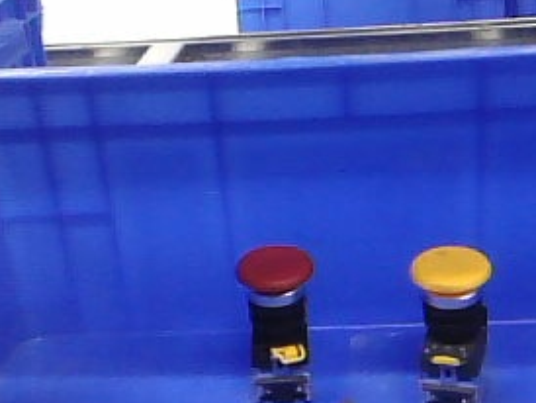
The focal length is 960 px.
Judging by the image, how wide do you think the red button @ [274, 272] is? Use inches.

approximately 1.5 in

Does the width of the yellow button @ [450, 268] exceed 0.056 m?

no

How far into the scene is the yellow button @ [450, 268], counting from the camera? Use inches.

approximately 18.0 in

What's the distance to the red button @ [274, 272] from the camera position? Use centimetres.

approximately 47.2 cm

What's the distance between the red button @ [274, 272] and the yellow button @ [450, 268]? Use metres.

approximately 0.086 m

